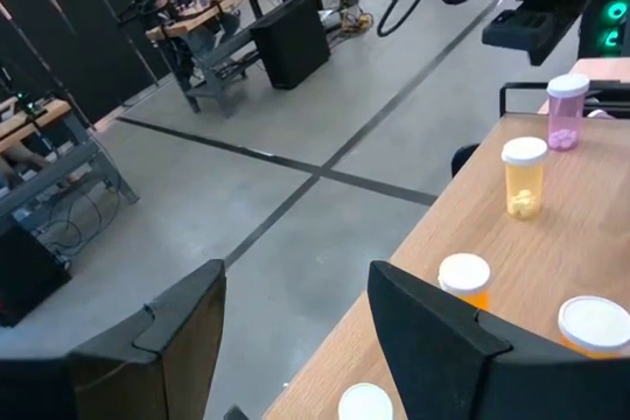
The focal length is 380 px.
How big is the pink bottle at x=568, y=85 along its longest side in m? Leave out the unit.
0.063
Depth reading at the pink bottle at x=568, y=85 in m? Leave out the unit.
0.298
